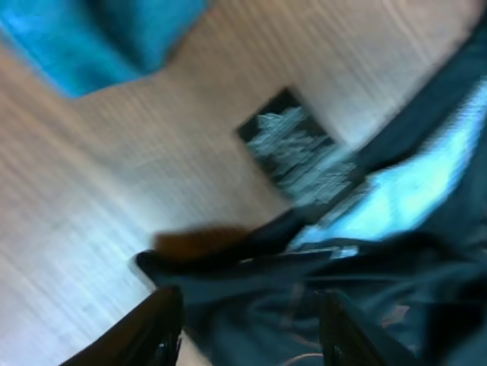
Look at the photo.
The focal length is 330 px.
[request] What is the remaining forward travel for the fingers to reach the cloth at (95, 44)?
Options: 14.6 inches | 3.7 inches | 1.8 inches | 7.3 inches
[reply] 1.8 inches
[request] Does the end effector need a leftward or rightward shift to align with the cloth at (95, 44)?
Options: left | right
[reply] left
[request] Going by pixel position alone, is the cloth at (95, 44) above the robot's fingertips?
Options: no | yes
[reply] yes
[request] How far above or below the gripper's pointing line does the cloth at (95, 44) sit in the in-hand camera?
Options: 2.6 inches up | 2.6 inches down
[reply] 2.6 inches up
